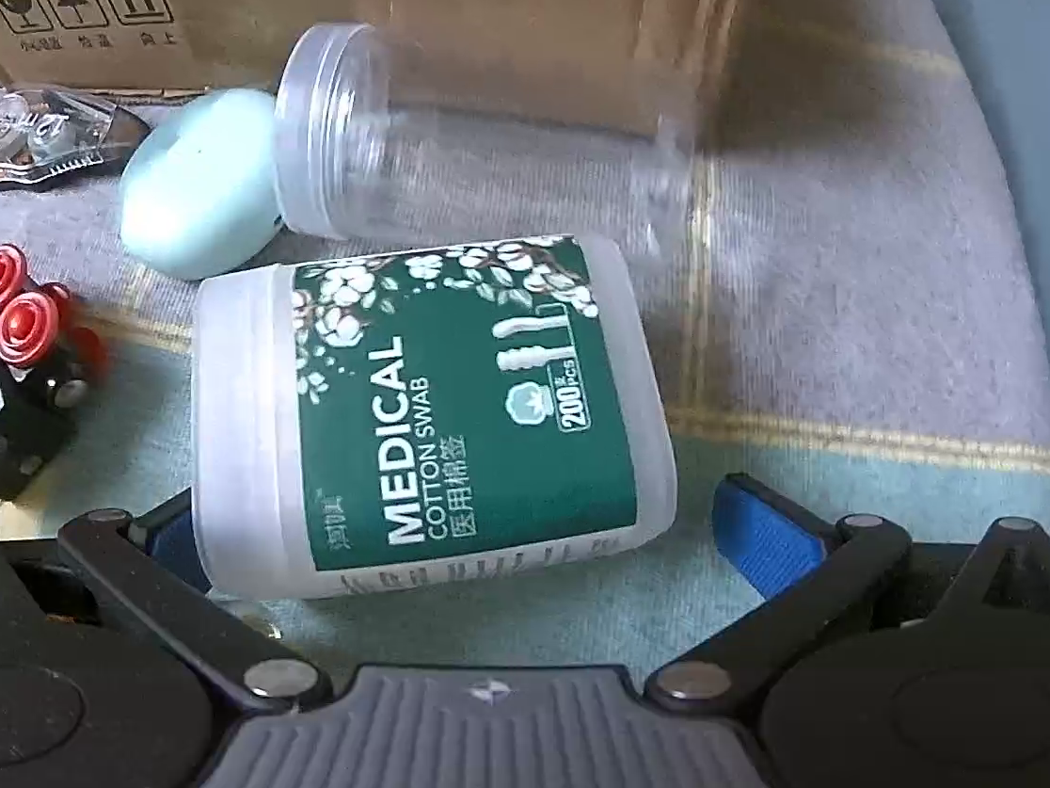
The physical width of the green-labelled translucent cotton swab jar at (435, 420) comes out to 8.2 centimeters.
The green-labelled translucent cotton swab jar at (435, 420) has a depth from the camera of 11.6 centimeters.
